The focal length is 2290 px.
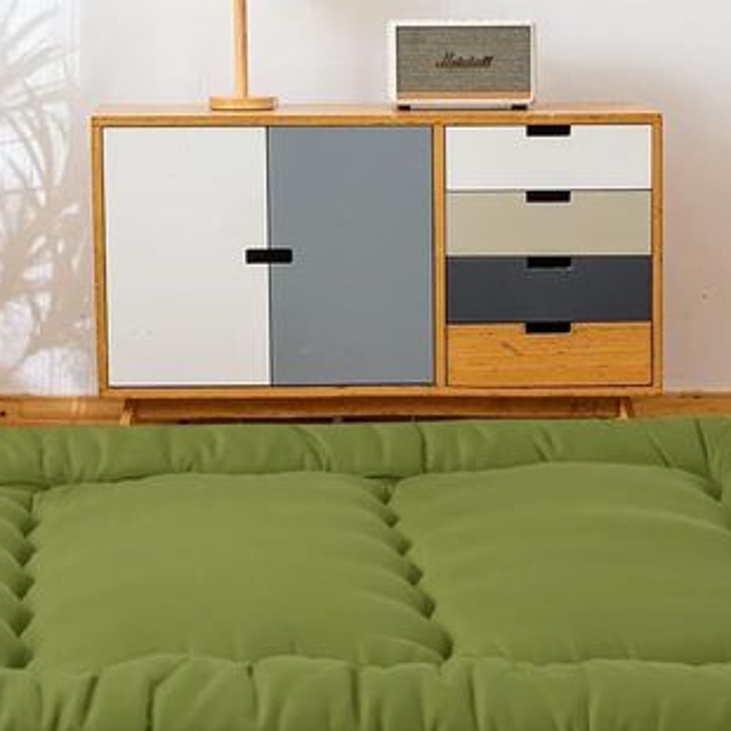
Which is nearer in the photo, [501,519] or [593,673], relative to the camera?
[593,673]

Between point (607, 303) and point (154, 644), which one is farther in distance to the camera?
point (607, 303)

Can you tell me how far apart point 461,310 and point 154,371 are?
0.62m

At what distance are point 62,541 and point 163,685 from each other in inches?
22.1

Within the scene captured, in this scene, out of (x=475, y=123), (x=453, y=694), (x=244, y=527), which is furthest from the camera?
(x=475, y=123)

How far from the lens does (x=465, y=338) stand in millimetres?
4528

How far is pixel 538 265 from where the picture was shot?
4.52 m

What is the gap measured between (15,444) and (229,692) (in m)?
1.03

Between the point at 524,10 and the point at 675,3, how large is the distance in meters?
0.32

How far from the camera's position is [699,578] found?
287 centimetres

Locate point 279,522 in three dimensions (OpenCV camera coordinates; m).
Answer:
(-0.11, 0.21, 3.05)

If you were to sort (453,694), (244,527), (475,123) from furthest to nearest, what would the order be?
(475,123)
(244,527)
(453,694)

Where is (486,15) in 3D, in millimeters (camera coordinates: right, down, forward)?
(256, -738, 4824)

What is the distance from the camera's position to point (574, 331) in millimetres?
4541

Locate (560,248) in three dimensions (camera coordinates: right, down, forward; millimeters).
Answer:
(380, -229, 4509)

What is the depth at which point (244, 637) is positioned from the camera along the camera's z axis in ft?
8.79

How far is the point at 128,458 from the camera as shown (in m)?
3.42

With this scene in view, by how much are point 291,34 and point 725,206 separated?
3.26 feet

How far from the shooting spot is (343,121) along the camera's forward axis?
4.45 metres

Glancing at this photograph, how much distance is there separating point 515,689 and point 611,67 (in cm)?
255

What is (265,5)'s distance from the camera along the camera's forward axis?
190 inches

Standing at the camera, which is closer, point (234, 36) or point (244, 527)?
point (244, 527)

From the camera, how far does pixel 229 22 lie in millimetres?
4820
